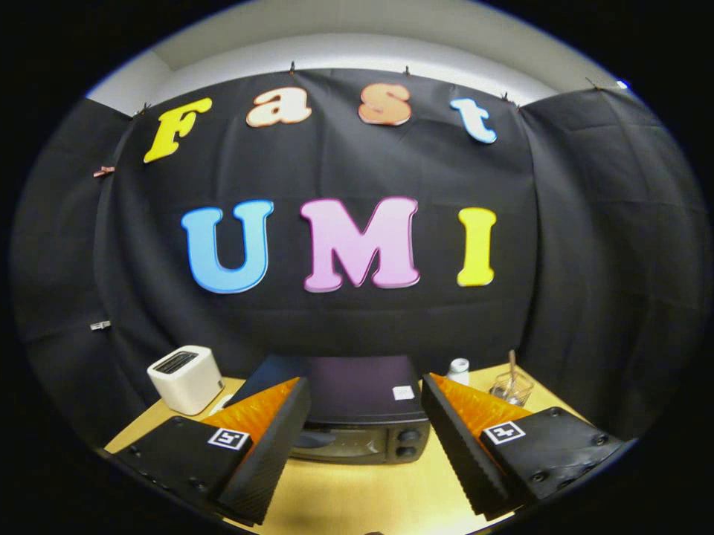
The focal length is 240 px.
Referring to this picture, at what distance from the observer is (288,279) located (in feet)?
2.509

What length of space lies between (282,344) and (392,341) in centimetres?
38.5

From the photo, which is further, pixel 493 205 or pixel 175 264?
pixel 493 205

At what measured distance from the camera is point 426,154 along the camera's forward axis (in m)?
0.798

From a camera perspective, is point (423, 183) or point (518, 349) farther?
point (518, 349)

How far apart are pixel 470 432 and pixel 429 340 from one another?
83.1 centimetres

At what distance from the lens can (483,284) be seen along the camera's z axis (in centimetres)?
84.8

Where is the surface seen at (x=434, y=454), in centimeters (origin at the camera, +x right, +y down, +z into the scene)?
(15.2, 42.9, 32.6)

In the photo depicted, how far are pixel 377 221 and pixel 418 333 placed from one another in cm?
47.3

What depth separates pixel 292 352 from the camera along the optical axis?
2.553 ft

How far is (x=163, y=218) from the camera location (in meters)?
0.693

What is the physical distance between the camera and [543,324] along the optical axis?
0.832 m

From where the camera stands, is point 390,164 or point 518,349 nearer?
point 390,164

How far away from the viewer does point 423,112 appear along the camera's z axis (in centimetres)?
78.5

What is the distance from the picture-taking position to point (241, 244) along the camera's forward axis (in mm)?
740

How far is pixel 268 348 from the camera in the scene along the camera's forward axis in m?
0.768

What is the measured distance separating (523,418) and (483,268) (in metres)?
0.889

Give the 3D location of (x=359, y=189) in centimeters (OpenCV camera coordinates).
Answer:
(0.7, -30.0, 77.4)

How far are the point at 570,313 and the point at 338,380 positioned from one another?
3.233 feet

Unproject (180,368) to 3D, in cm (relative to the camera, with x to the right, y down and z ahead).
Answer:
(-43.6, 27.4, 42.8)

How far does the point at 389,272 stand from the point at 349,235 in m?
0.190
